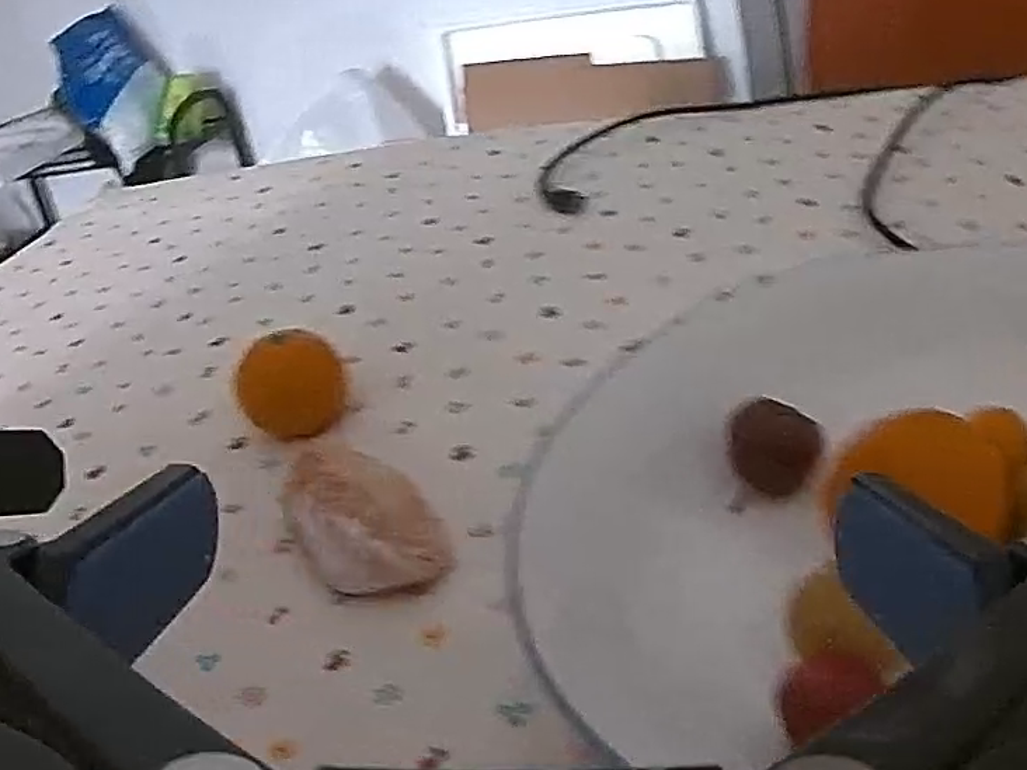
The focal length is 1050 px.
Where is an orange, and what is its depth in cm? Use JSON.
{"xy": [292, 389], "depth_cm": 34.2}
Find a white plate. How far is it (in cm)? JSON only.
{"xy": [650, 598], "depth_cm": 22.9}
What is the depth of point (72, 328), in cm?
47.5
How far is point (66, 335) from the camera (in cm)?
47.3
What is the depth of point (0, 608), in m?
0.074
